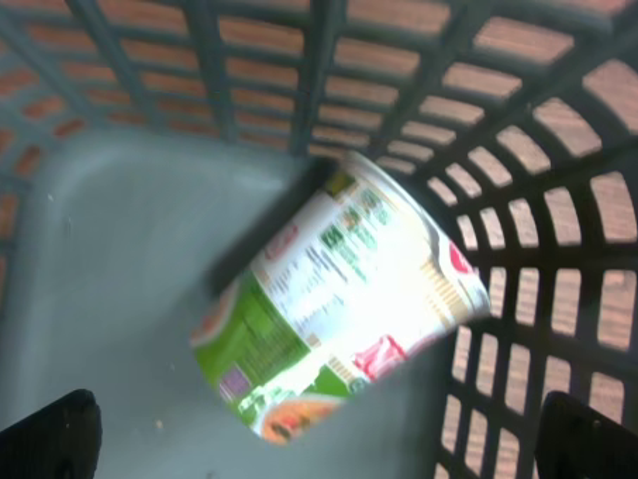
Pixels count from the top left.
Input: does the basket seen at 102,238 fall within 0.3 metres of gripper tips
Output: Yes
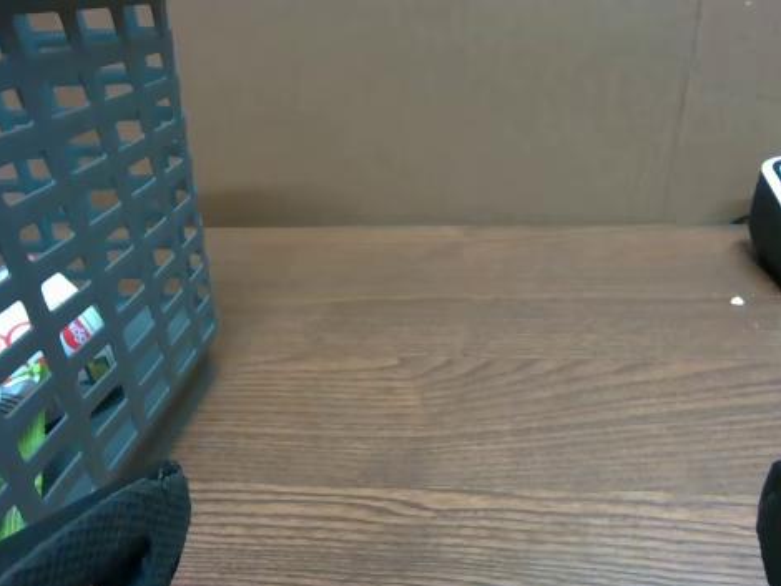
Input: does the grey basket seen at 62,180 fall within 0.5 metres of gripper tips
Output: Yes
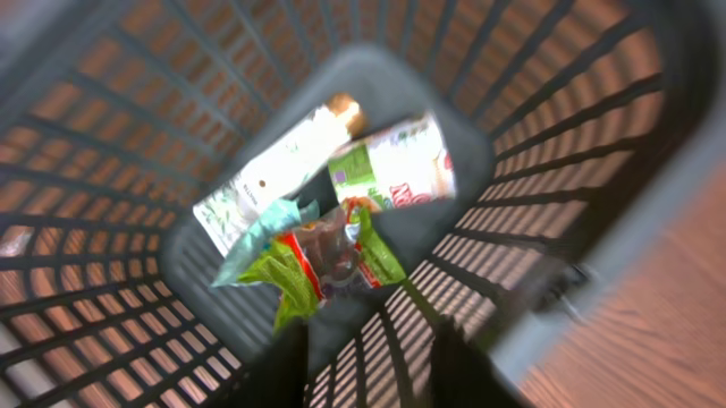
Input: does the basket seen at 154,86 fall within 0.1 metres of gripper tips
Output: No
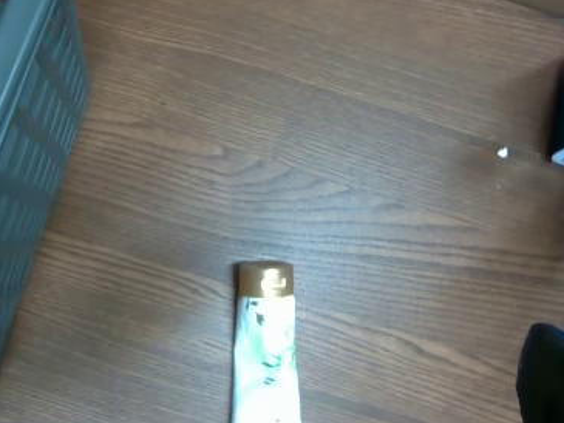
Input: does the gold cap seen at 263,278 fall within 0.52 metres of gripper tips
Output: Yes
